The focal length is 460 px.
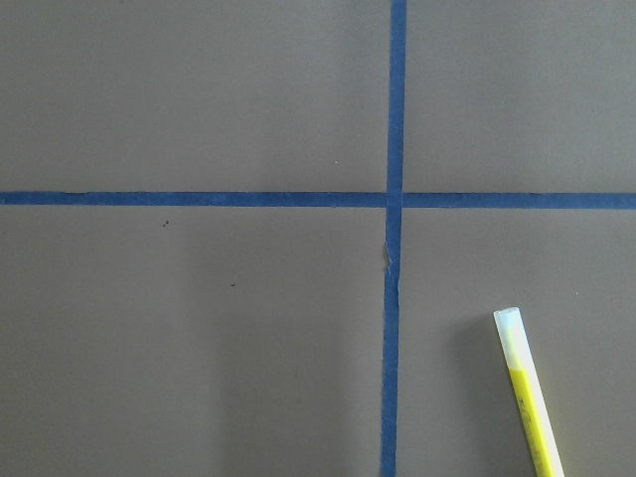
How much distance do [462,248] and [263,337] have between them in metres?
0.147

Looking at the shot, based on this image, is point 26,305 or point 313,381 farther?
point 26,305

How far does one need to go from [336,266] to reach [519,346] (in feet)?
0.414

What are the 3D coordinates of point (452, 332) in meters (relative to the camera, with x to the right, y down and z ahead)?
(0.088, 0.063, 0.302)

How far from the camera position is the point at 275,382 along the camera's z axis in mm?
318

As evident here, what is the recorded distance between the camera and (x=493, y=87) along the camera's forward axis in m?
0.296

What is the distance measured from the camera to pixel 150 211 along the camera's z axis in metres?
0.328

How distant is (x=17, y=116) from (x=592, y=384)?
1.446 ft

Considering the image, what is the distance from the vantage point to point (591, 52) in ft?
0.944

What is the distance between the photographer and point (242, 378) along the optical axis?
0.321 meters

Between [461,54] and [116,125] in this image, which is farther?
[116,125]

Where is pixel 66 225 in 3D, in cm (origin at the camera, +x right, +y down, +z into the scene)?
(-18.5, -0.9, 33.6)

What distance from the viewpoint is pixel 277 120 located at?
1.031ft

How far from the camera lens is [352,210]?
309 mm

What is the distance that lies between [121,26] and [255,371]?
263 millimetres

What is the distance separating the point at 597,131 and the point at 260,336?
25.7cm

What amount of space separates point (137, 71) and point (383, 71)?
0.173 metres

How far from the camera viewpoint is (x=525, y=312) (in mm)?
296

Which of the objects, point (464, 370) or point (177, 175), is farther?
point (177, 175)

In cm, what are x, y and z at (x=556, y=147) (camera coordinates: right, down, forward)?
(15.1, -5.7, 29.2)

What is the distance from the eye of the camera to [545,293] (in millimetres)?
294
